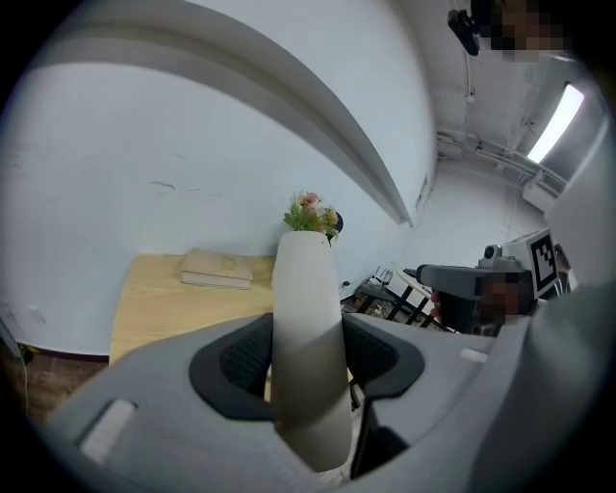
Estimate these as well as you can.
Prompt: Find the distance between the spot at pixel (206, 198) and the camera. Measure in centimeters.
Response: 44.1 cm or so.

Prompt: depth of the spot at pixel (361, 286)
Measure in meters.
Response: 2.230 m, roughly.

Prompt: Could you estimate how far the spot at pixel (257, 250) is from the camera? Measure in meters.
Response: About 0.685 m.

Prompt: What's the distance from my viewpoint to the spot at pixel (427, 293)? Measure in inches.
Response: It's roughly 46.1 in from the lens.

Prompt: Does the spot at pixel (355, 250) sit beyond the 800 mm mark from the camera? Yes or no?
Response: yes

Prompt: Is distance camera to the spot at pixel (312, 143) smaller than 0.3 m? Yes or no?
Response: no

